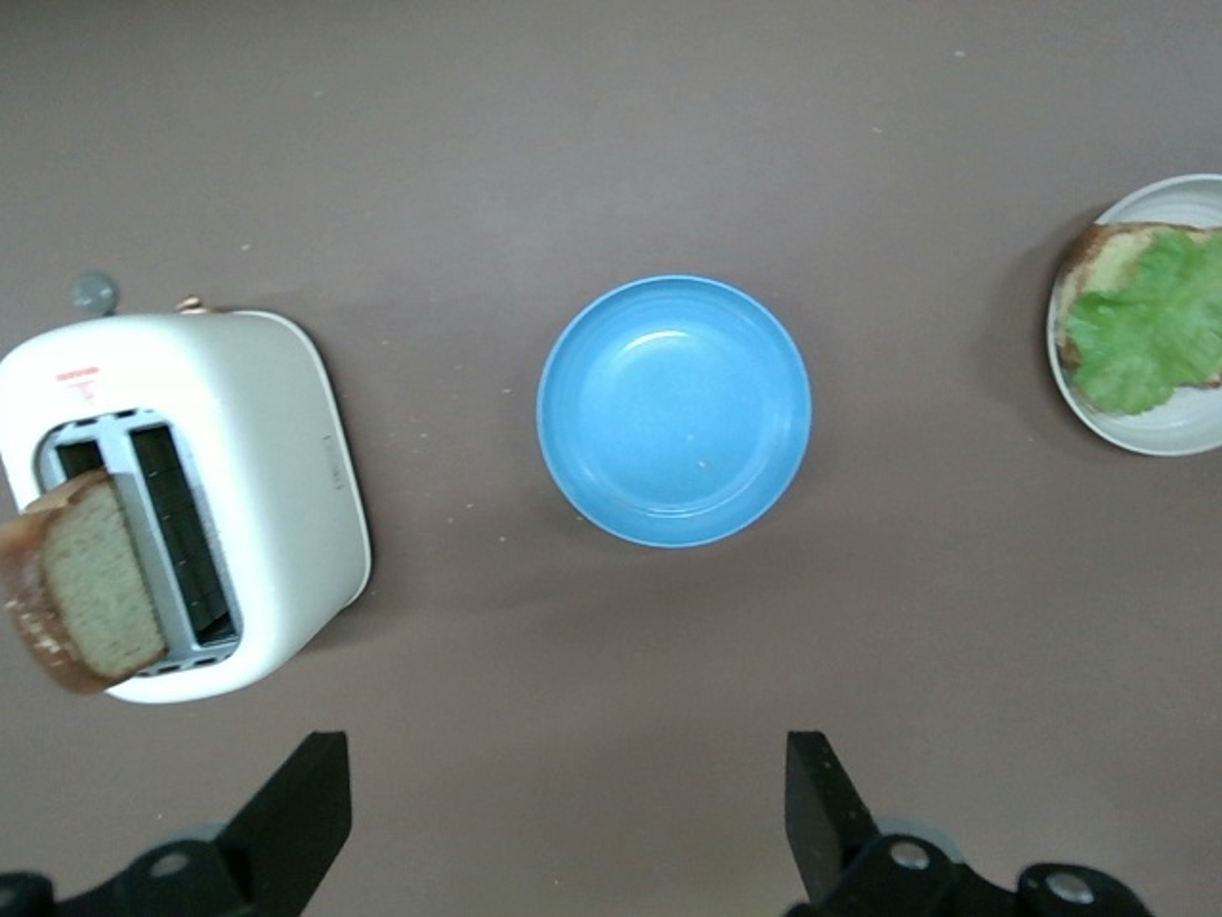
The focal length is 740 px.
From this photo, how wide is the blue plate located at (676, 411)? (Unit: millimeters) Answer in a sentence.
I'd put it at 201 mm.
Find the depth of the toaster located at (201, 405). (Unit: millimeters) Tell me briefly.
Looks like 401 mm.
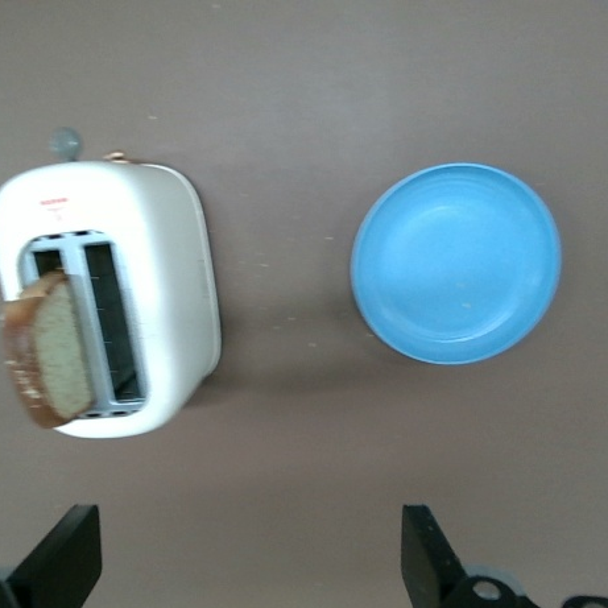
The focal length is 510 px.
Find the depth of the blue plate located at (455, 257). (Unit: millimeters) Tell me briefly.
Looks like 515 mm.
